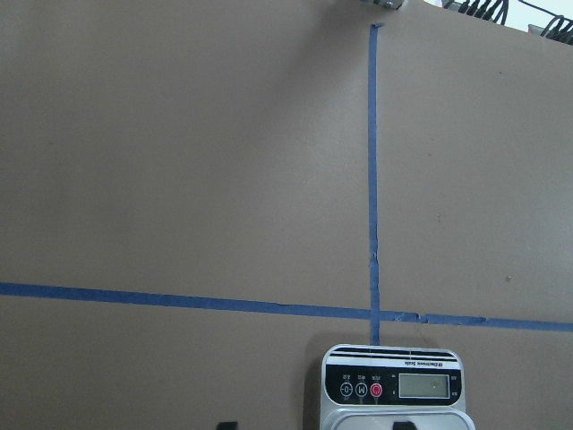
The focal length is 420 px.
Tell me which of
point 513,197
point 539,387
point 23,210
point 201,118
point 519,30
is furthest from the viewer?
point 519,30

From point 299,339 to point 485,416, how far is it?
0.700 ft

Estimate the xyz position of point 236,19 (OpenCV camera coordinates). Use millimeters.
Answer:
(-56, -220, 462)

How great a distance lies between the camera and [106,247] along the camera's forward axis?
370mm

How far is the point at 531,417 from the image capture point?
439 millimetres

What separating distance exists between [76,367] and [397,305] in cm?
30.3

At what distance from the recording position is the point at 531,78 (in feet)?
1.841

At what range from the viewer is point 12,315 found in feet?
1.109

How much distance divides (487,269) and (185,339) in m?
0.335

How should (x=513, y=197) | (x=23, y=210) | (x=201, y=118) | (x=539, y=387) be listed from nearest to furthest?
(x=23, y=210)
(x=201, y=118)
(x=539, y=387)
(x=513, y=197)

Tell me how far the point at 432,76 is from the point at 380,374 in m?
0.358

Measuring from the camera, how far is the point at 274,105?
0.448 metres

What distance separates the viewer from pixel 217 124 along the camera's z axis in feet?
1.396

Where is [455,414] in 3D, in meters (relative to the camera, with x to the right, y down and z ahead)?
(0.155, 0.181, 0.383)

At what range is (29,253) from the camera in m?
0.352

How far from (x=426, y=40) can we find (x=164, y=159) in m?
0.362

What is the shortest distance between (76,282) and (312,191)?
0.237 metres

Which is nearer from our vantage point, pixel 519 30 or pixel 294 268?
pixel 294 268

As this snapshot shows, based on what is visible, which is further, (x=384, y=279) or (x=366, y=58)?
(x=366, y=58)

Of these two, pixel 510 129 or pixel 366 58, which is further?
pixel 510 129

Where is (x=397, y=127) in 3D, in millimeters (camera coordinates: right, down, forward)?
(129, -104, 484)

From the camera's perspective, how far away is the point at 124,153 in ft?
1.291

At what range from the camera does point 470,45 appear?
546mm
